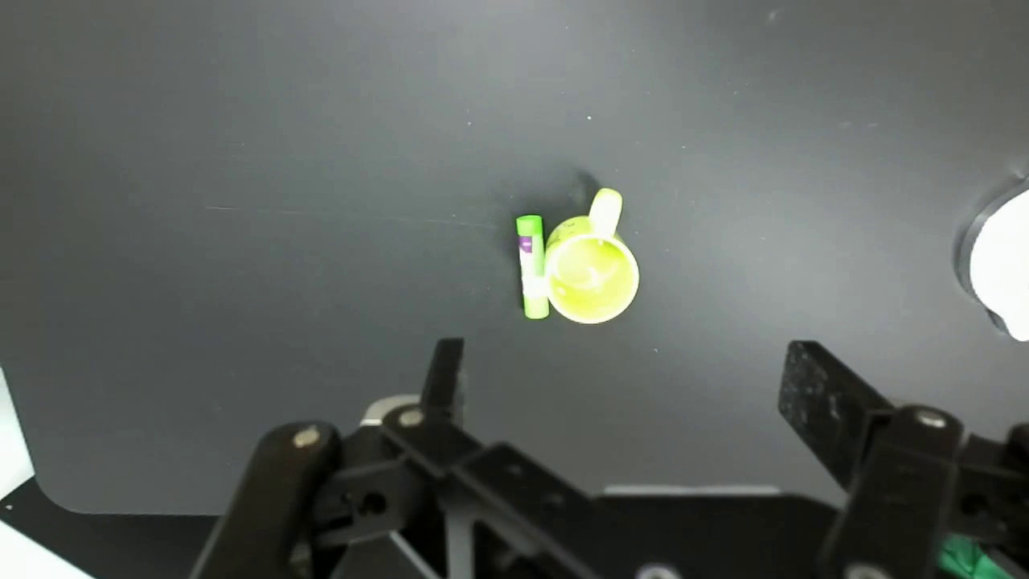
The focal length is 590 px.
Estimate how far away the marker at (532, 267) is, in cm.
64.1
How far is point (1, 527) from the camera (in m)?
0.82
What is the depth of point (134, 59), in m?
0.59
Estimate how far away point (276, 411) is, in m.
0.71
